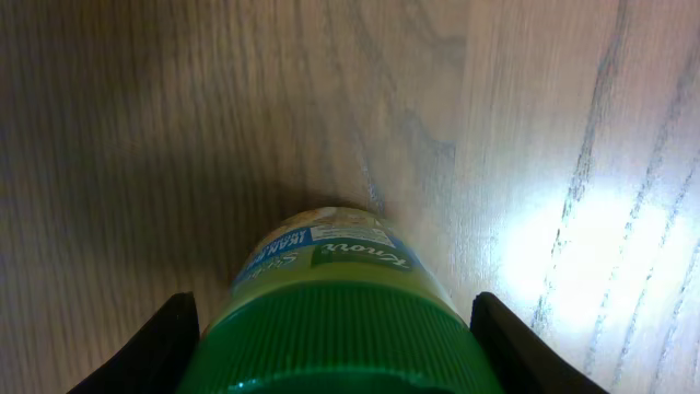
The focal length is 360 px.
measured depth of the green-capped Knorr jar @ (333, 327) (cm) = 6.2
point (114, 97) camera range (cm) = 12.5
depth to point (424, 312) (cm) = 7.1
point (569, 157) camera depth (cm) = 12.5
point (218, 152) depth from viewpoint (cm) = 12.7
